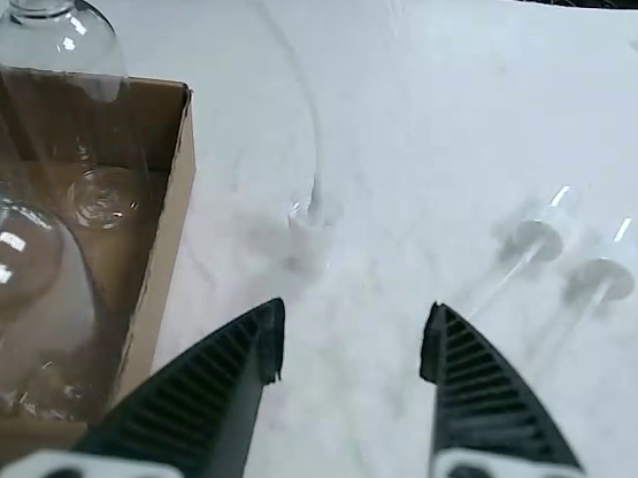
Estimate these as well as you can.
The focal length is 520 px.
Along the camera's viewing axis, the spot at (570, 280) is 274 millimeters out.
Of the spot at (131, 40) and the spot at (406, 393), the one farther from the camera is the spot at (131, 40).
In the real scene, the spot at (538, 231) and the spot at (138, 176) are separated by 219 millimeters, point to point.
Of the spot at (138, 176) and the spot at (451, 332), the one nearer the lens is the spot at (451, 332).
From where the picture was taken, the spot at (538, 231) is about 291 millimeters away.
